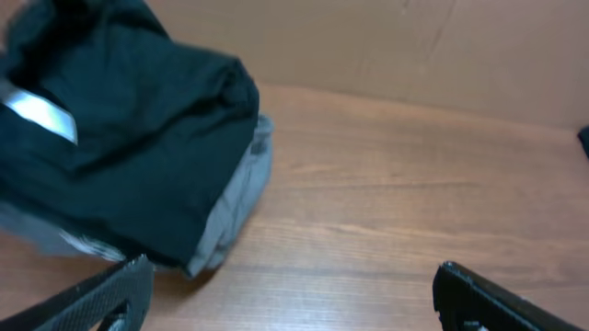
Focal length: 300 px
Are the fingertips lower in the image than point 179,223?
yes
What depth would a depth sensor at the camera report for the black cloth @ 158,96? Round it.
27 cm
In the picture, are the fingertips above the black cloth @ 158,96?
no
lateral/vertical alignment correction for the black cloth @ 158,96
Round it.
left 12 cm, up 1 cm
